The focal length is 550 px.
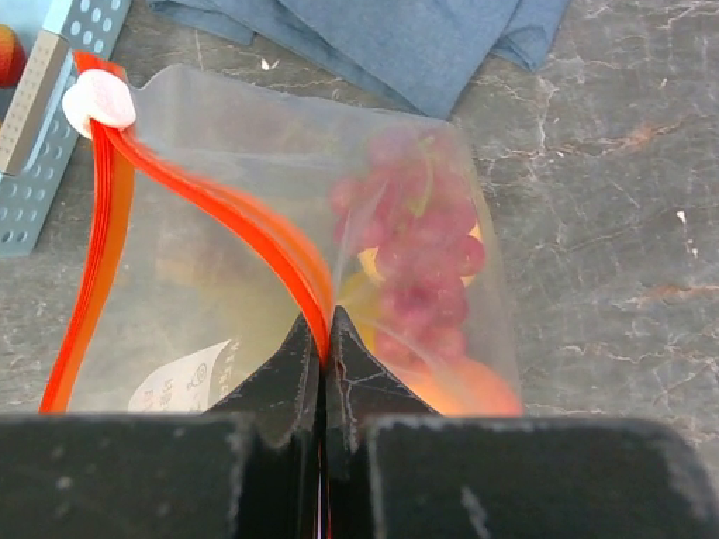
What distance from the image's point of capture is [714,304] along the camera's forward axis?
35.8 centimetres

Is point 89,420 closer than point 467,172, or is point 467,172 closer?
point 89,420

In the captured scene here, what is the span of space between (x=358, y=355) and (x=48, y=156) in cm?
30.5

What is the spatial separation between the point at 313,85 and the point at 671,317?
0.901ft

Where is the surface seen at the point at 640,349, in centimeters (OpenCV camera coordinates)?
(17.9, 5.1, 36.0)

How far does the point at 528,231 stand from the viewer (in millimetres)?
358

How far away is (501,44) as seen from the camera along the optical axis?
34.7cm

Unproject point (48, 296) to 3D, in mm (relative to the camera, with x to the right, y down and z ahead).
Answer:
(-212, 18, 363)

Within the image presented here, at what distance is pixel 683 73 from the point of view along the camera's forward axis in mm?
353

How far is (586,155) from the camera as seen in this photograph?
35.6 centimetres

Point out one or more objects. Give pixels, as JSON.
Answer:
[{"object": "red-orange zipper", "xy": [211, 213]}, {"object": "peach", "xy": [474, 391]}, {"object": "clear bag", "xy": [197, 307]}]

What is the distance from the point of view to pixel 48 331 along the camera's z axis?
364 millimetres

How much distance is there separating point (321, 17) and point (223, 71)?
7.5cm

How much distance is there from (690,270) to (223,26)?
33.9 cm

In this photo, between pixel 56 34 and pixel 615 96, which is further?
pixel 615 96

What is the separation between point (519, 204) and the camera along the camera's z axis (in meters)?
0.357

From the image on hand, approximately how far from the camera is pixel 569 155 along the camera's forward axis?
0.356 metres

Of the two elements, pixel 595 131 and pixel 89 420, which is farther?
pixel 595 131
